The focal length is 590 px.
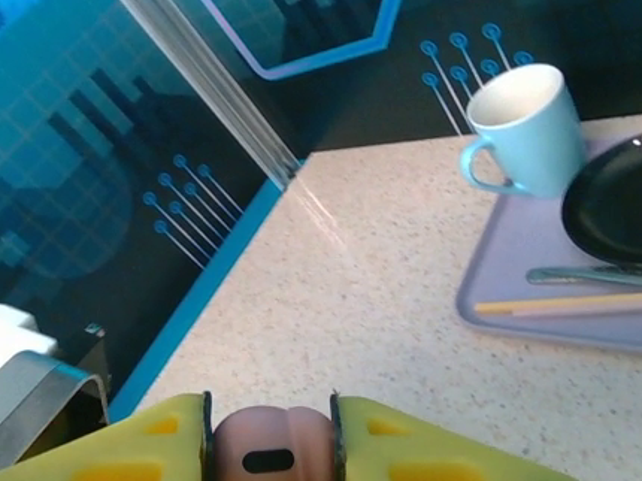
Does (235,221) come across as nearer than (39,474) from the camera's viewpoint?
No

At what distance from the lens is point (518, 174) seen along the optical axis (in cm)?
54.7

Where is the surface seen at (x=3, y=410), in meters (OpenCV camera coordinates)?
(-0.073, 0.039, 0.130)

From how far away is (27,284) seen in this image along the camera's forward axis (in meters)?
0.686

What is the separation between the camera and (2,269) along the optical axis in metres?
0.664

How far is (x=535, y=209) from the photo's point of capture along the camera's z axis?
1.860ft

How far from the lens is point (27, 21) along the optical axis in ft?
2.218

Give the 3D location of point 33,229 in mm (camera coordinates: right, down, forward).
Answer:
(-354, -13, 690)

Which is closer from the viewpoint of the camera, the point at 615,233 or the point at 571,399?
the point at 571,399

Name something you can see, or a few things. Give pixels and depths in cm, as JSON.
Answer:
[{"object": "salmon-pink earbud", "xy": [263, 460], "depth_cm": 8.3}, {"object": "grey tray", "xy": [509, 257], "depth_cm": 54.5}]

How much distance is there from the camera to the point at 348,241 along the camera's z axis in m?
0.701

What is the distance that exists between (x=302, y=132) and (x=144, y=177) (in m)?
0.245

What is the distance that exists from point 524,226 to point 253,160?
1.595 feet

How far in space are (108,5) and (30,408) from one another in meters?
0.744

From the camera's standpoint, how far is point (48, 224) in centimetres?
70.2

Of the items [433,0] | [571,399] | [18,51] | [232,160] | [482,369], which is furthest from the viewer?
[232,160]

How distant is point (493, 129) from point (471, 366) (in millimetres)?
199

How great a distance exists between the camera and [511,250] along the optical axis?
0.550 meters
